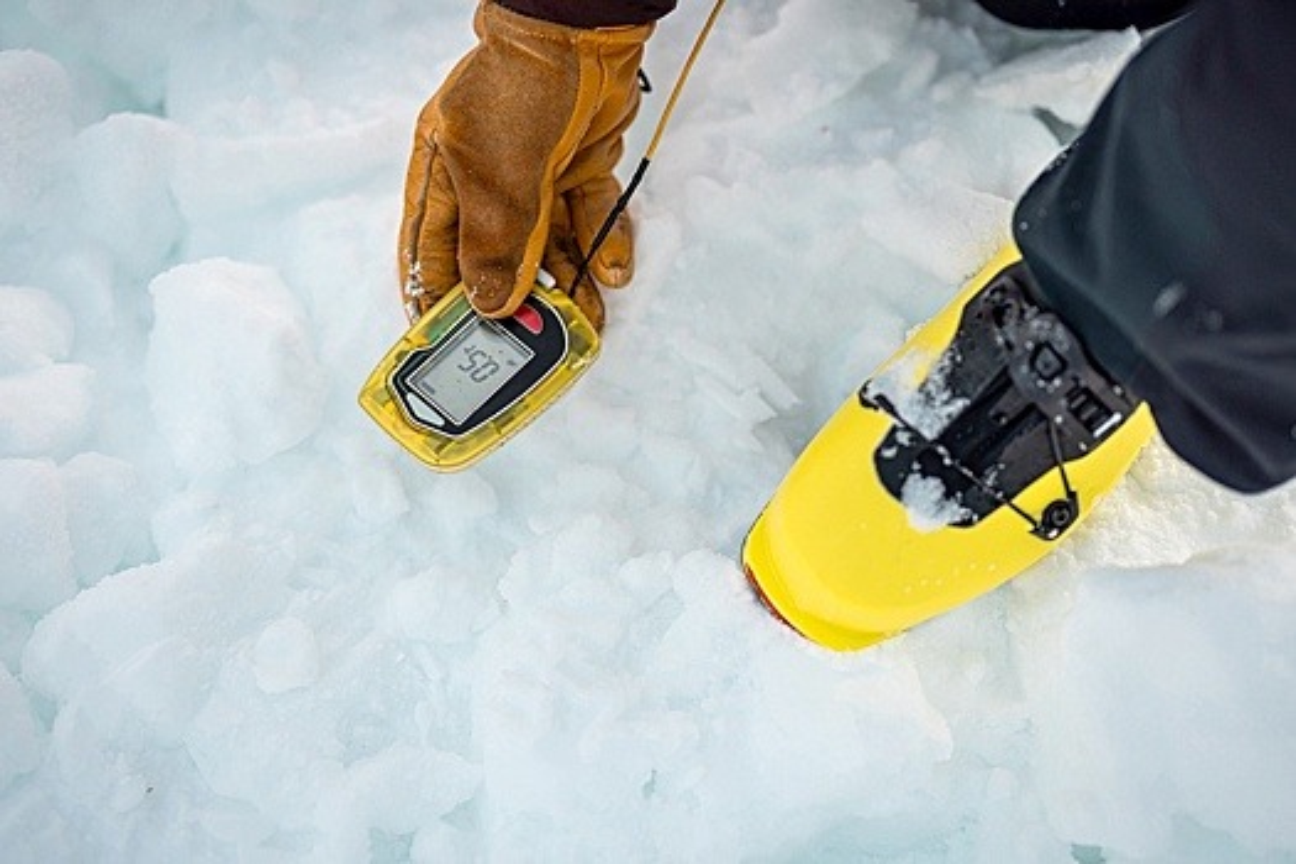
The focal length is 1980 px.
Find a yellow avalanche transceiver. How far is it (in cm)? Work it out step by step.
Position in the image: (477, 376)
Opposite edges: (378, 423), (588, 322)
Size in pixels = sqrt((588 - 378)**2 + (423 - 322)**2) = 233 px
Real size ~ 11.7 cm
Depth = focal length * real size / size in pixels = 1980 * 11.7 / 233 = 99.4 cm
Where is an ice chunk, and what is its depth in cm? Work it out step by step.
Position in the image: (230, 366)
Opposite edges: (211, 260), (250, 462)
Size in pixels = sqrt((250 - 211)**2 + (462 - 260)**2) = 206 px
Real size ~ 10.5 cm
Depth = focal length * real size / size in pixels = 1980 * 10.5 / 206 = 100.9 cm
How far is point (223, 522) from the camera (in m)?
0.998
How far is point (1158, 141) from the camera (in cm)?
78.8
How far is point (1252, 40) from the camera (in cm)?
76.4
